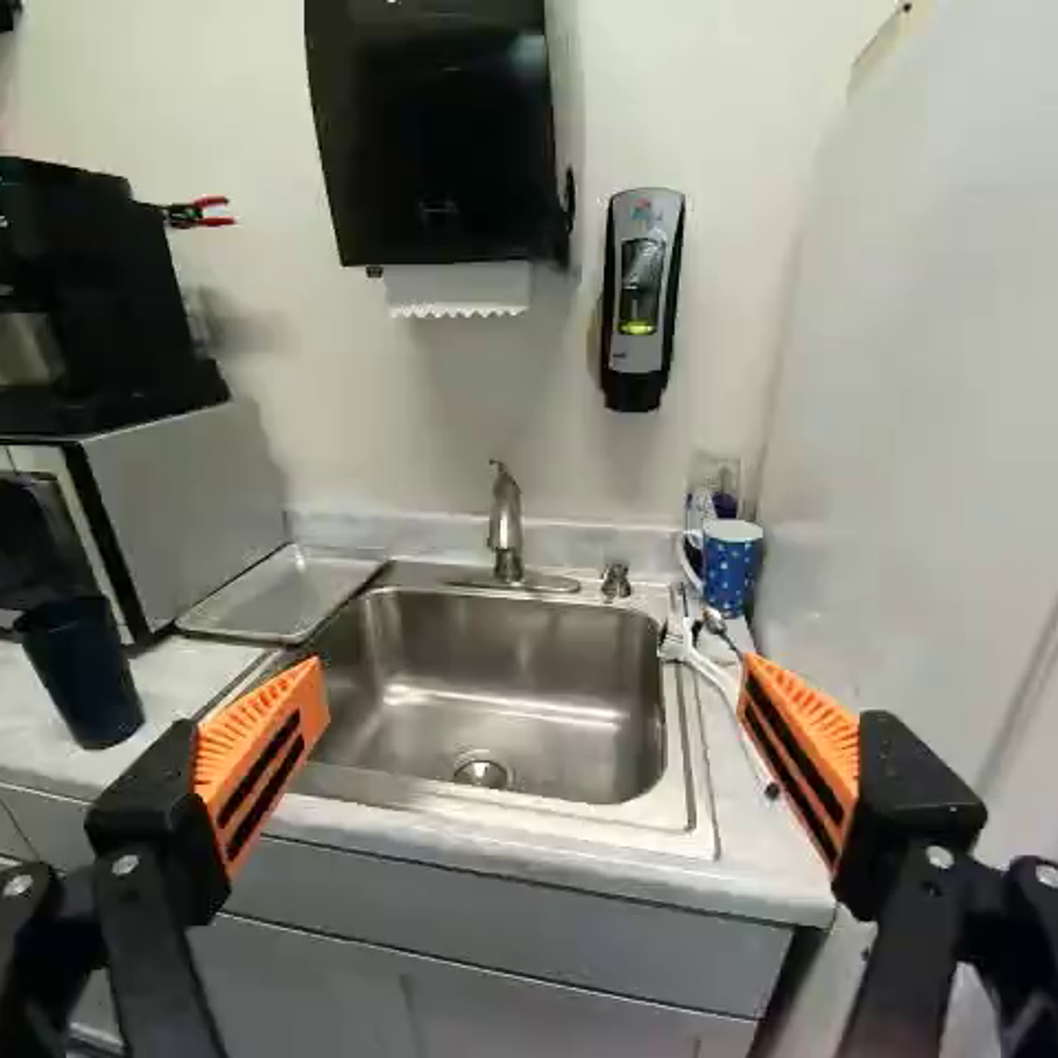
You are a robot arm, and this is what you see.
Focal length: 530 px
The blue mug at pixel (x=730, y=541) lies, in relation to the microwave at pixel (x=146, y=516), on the right side of it in the image.
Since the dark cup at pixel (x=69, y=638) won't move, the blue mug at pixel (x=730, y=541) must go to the left in the image to meet it.
